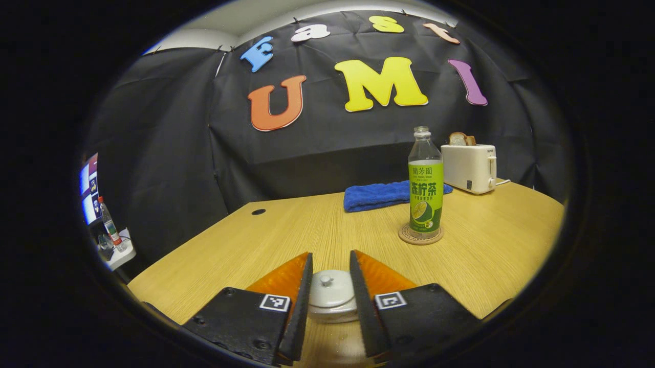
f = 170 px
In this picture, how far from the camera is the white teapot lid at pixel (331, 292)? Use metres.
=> 0.088m.
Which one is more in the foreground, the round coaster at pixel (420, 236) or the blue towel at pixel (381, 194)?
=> The round coaster.
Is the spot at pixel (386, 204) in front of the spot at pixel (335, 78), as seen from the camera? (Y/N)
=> Y.
